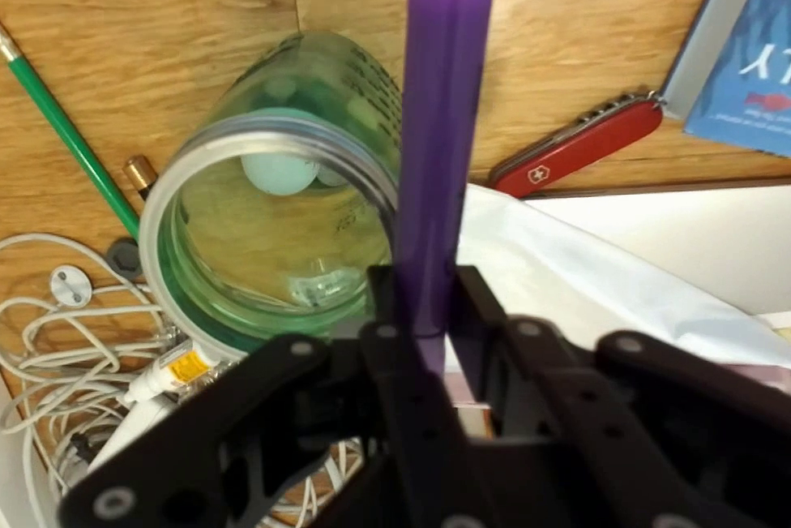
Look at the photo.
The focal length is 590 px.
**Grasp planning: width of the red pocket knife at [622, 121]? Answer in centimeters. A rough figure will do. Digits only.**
2

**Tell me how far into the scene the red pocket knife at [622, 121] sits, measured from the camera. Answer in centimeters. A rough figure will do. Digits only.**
30

